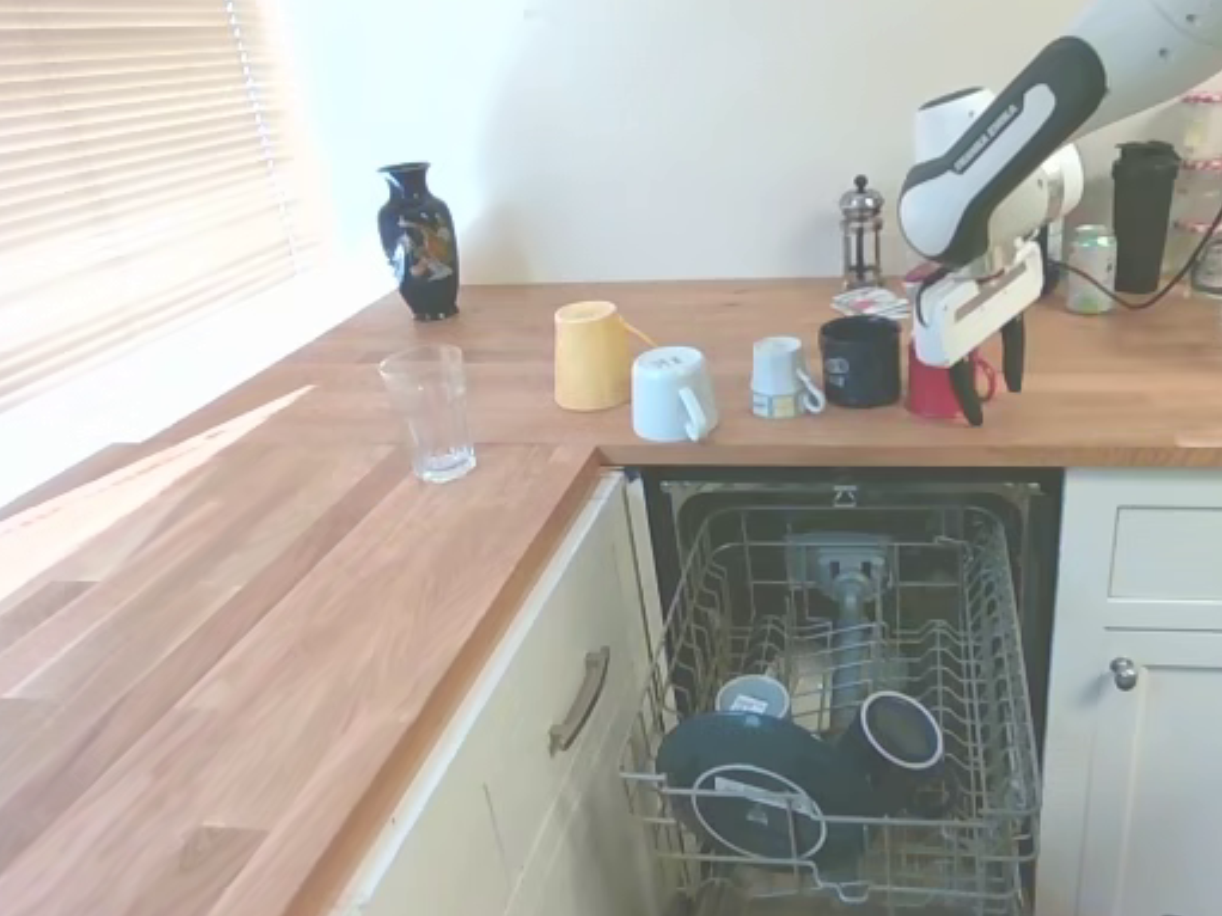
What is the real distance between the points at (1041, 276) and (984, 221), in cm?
28.9
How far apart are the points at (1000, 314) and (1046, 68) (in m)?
0.37
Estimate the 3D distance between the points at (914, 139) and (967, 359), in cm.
23.4
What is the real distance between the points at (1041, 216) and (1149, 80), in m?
0.20
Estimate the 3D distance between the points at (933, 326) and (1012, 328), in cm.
15.0
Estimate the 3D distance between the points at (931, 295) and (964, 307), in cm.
4.6
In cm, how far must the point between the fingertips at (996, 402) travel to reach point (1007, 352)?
5.8
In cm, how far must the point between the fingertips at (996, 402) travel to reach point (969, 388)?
7.2
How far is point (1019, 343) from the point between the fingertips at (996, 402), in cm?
7.2
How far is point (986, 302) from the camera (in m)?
0.99
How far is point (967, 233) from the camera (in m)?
0.81
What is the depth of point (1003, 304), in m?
1.02
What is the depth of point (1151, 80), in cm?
66.2
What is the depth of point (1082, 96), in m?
0.67
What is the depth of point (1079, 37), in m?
0.67
